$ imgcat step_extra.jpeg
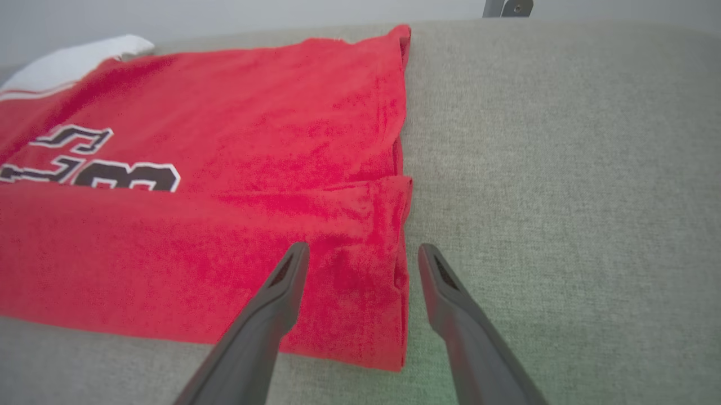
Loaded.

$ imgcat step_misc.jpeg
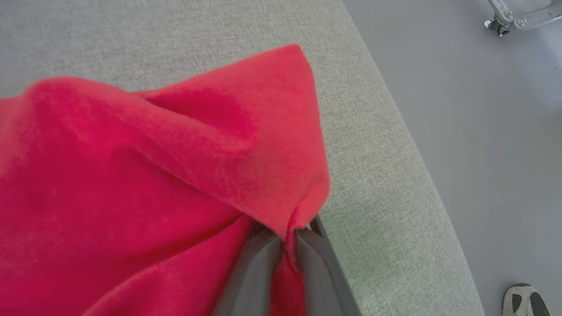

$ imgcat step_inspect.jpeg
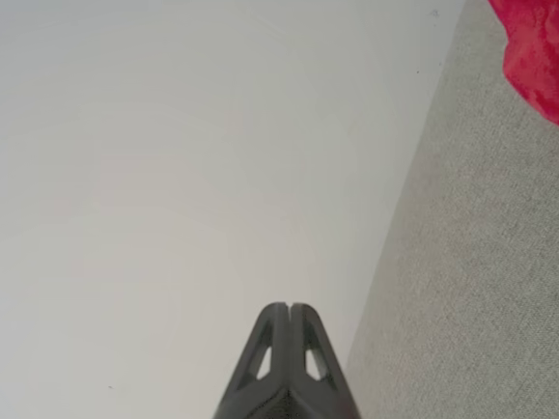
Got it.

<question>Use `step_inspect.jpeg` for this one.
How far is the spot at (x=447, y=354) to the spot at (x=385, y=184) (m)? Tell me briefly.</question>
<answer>The distance is about 0.394 m.</answer>
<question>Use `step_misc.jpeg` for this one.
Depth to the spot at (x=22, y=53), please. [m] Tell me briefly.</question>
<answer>Depth: 0.148 m.</answer>
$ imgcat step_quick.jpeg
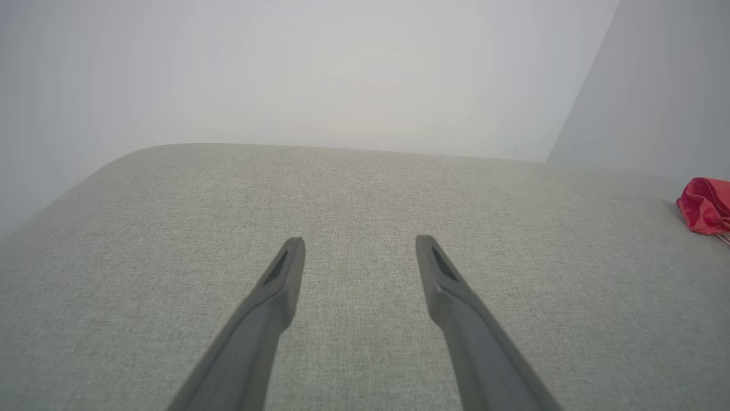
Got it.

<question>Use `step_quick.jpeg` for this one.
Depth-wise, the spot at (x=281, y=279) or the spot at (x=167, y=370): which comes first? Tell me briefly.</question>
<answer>Should be the spot at (x=281, y=279).</answer>
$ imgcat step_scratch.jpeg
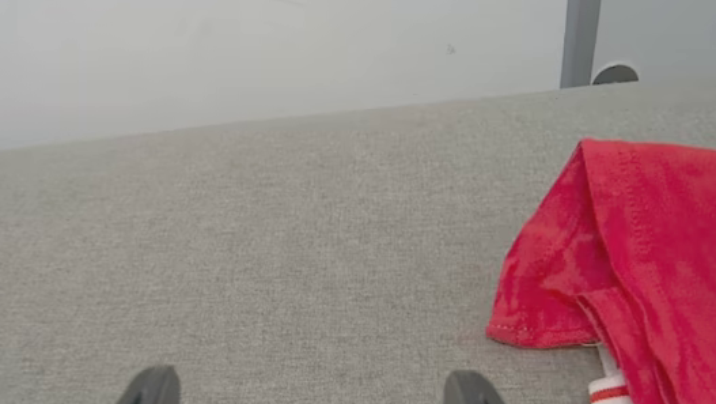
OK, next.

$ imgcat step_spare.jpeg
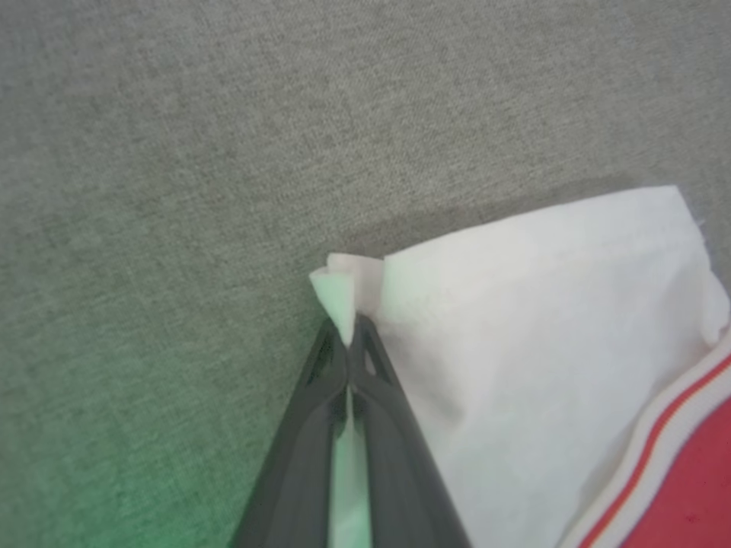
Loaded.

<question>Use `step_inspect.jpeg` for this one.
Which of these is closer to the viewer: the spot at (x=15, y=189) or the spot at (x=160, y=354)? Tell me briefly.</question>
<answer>The spot at (x=15, y=189) is closer.</answer>
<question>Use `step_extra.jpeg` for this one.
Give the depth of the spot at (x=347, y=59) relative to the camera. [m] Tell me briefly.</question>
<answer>0.216 m or so.</answer>
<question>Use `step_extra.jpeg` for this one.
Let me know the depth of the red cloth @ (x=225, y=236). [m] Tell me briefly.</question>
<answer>Estimated at 0.146 m.</answer>
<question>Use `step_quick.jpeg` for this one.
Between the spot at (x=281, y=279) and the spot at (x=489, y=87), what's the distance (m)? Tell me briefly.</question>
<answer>Just about 0.692 m.</answer>
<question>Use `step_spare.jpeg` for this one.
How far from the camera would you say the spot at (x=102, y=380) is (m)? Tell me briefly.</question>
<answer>Depth: 0.083 m.</answer>
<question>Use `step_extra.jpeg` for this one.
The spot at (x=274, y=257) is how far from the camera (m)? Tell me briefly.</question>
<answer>It's about 0.141 m away.</answer>
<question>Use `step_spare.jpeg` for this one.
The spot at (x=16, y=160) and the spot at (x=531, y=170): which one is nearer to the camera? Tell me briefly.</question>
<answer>Closer: the spot at (x=16, y=160)</answer>
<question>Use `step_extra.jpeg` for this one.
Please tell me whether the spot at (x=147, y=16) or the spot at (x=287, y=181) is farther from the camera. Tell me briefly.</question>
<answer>That's the spot at (x=147, y=16).</answer>
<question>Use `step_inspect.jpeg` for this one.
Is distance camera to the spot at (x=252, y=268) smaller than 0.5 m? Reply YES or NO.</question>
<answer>NO</answer>
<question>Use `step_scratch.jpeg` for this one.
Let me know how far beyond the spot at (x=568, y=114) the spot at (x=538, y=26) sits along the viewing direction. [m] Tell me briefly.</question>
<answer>0.222 m.</answer>
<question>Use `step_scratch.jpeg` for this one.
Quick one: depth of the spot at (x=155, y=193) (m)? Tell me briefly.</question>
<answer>Looks like 0.394 m.</answer>
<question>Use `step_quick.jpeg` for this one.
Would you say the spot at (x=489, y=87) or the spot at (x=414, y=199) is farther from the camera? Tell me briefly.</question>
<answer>The spot at (x=489, y=87) is more distant.</answer>
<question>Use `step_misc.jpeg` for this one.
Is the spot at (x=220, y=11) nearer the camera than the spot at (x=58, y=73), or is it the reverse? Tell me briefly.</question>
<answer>The spot at (x=58, y=73) is closer.</answer>
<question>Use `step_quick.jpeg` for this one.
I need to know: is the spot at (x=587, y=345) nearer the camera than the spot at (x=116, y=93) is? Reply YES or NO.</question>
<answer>YES</answer>
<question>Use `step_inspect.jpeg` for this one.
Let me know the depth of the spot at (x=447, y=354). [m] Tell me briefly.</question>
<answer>Roughly 0.273 m from the viewpoint.</answer>
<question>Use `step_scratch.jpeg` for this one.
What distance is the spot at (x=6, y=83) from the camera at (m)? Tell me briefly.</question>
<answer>Approximately 0.674 m.</answer>
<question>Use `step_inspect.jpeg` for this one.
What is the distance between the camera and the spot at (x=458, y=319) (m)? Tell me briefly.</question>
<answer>I'd say 0.268 m.</answer>
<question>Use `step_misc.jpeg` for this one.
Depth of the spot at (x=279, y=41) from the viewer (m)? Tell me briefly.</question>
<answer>Roughly 0.190 m from the viewpoint.</answer>
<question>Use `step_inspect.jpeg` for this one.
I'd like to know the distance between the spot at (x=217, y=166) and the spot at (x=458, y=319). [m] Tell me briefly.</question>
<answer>My estimate is 0.416 m.</answer>
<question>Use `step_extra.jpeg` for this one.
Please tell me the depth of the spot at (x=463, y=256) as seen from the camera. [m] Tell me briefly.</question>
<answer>Close to 0.147 m.</answer>
